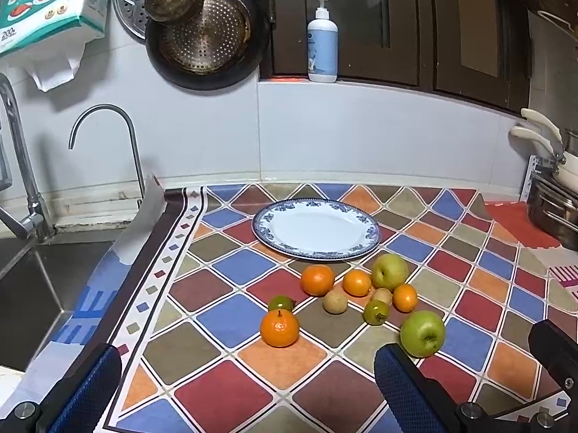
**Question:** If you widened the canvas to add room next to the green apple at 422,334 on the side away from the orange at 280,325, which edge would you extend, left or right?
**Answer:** Right

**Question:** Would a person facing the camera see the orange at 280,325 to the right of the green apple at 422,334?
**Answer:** Yes

